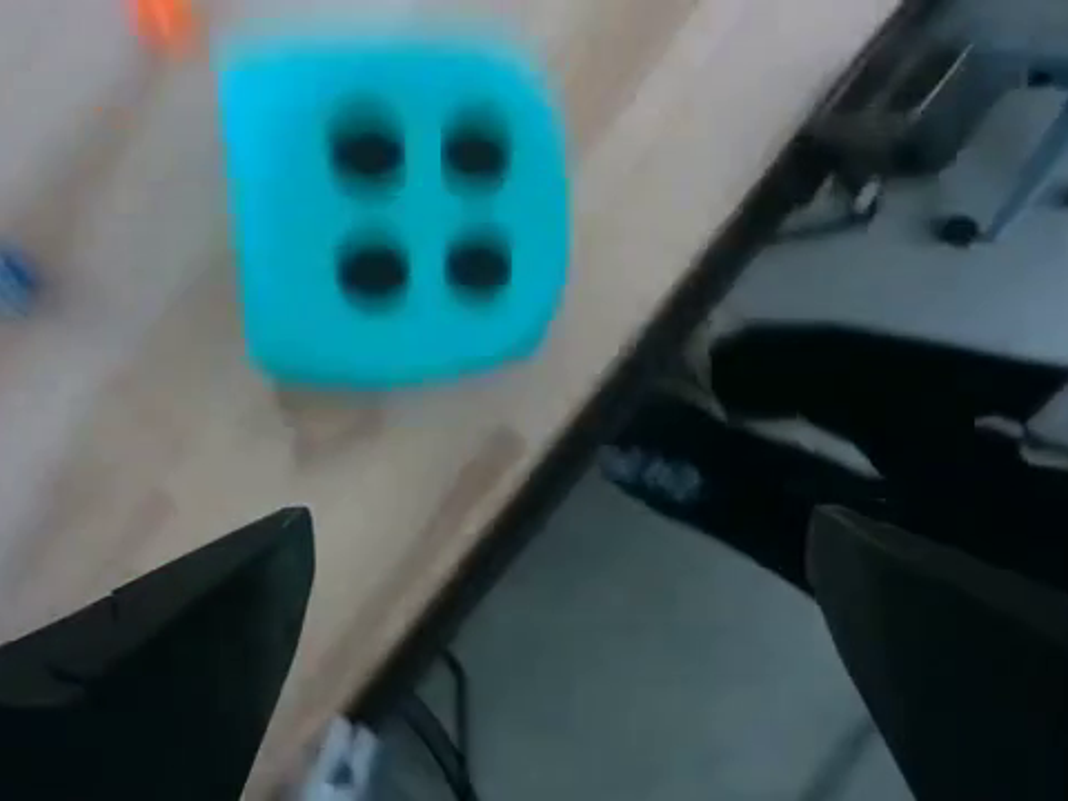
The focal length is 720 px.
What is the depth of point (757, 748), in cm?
128.9
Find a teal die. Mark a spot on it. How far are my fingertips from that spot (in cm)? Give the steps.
Where the fingertips would meet: pixel (567, 533), depth ≈ 11.0 cm
Teal die: pixel (397, 165), depth ≈ 15.9 cm
Ahead = object depth − fingertip depth = 15.9 − 11.0 = 4.9 cm
Right of the fingertips ≈ -3.3 cm
Down from the fingertips ≈ -7.2 cm
Total distance = √(ahead² + right² + down²) = √(4.9² + (-3.3)² + (-7.2)²) = 9.3 cm
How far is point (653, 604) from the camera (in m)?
1.077
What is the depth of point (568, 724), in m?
1.111
